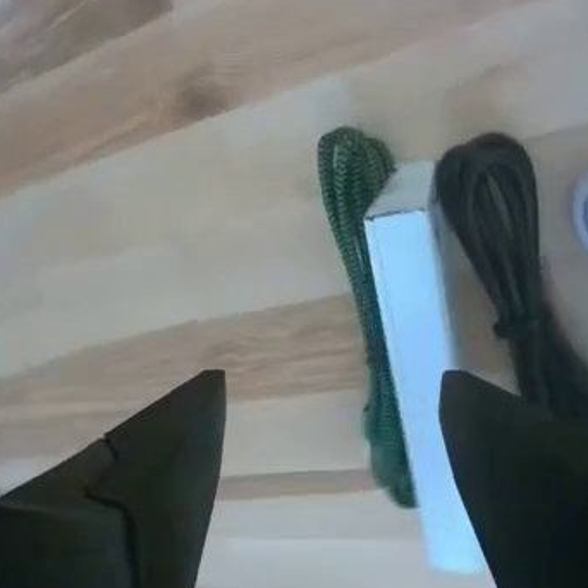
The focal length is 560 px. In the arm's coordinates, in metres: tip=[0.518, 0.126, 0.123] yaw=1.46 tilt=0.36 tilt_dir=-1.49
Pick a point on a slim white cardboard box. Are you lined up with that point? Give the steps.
Slim white cardboard box: pixel (420, 262)
Where the gripper would land: (383, 295)
Gap right in the image ≈ 0.008 m
Gap up in the image ≈ 0.011 m
Image right, in the arm's axes = (cos(yaw), sin(yaw)) = (cos(1.46), sin(1.46)) = (0.111, 0.994)
Image up, in the arm's axes = (-sin(yaw), cos(yaw)) = (-0.994, 0.111)
Move = gap right × image right + gap up × image up = 0.008 × (0.111, 0.994) + 0.011 × (-0.994, 0.111) = (-0.010, 0.009) m
Target = tip + move = (0.518, 0.126) + (-0.010, 0.009) = (0.508, 0.135) m
Length of the move = √((-0.010)² + 0.009²) = 0.013 m
Lined up (within 0.02 m)? 0.013 < 0.02, so yes
